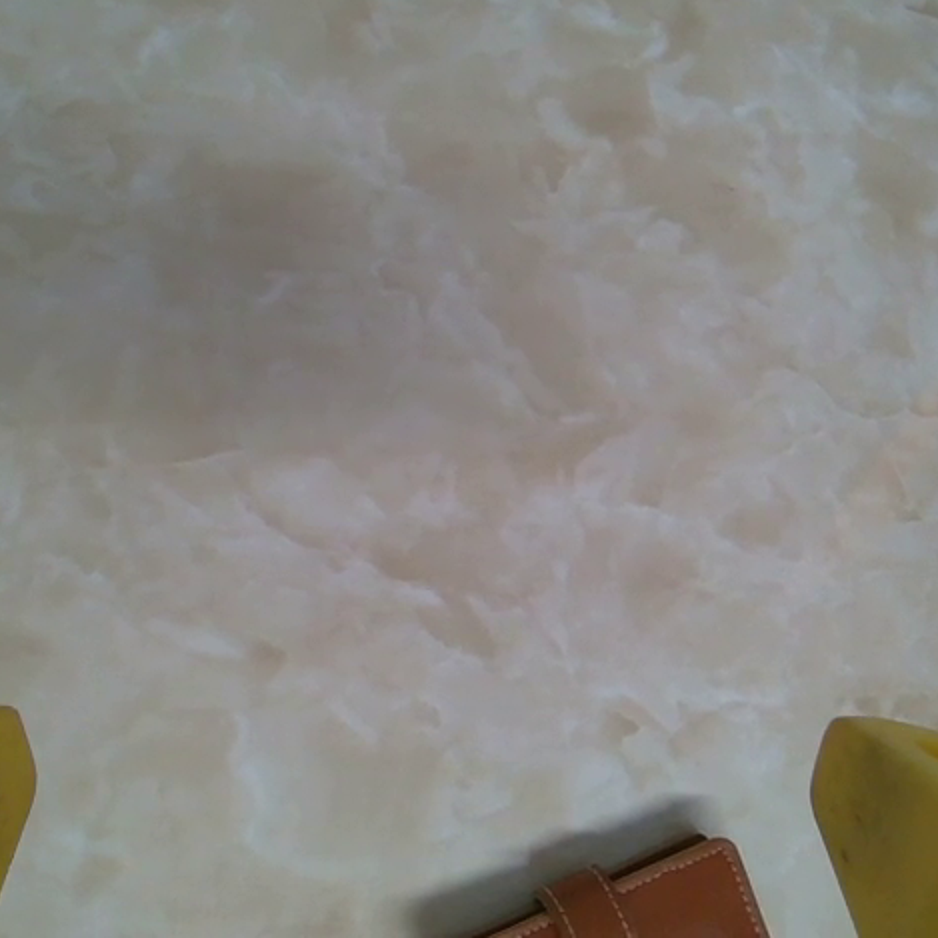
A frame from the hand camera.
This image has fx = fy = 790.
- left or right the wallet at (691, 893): right
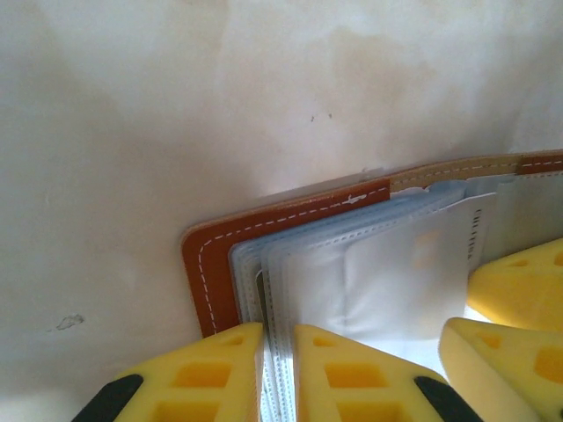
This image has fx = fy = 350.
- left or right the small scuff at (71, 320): left
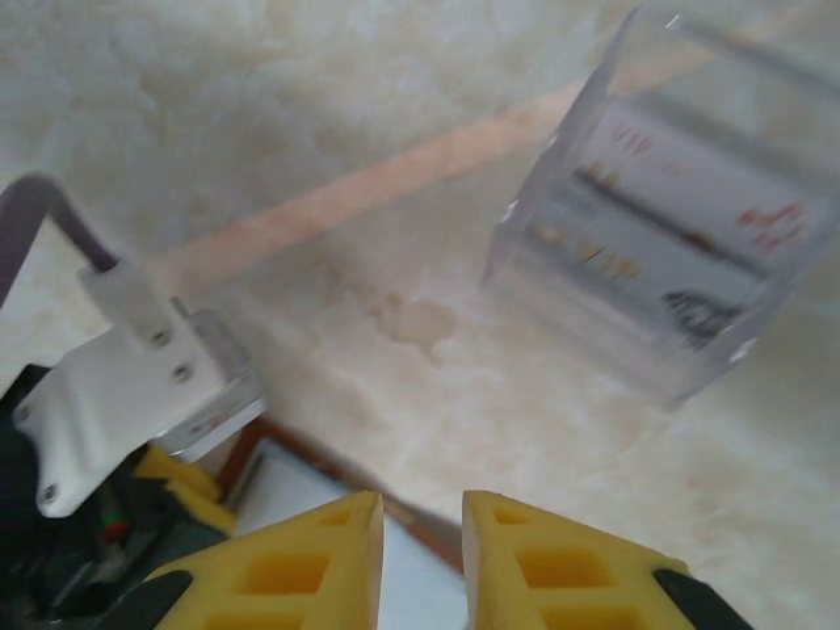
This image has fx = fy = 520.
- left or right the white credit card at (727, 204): right
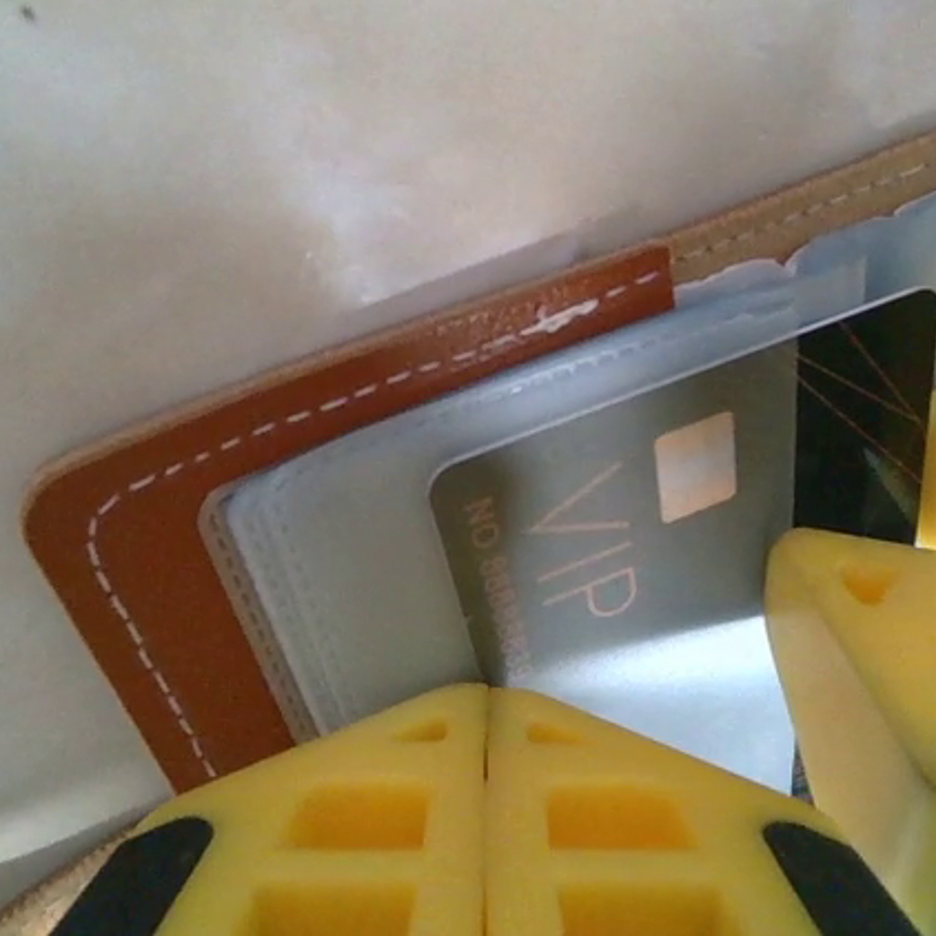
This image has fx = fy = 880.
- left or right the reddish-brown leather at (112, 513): left
